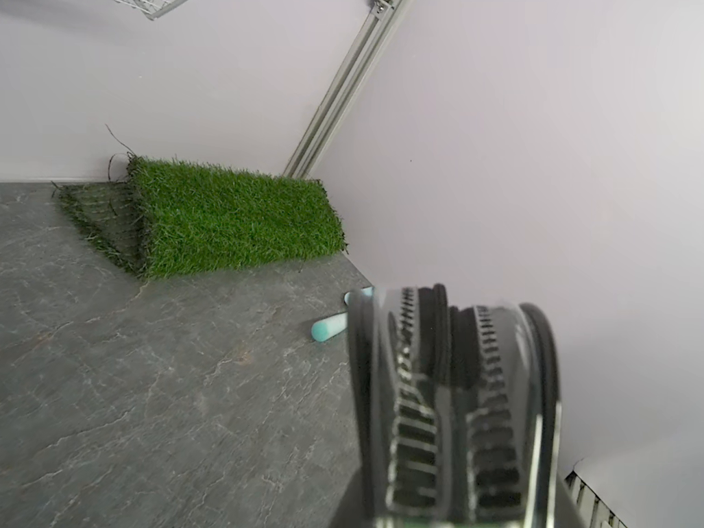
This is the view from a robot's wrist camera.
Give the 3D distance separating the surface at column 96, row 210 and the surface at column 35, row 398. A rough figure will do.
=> 233 mm
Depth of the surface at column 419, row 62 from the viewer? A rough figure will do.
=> 775 mm
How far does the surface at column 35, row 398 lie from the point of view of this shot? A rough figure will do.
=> 445 mm
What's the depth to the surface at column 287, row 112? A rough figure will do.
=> 831 mm
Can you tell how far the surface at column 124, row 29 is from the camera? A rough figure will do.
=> 575 mm
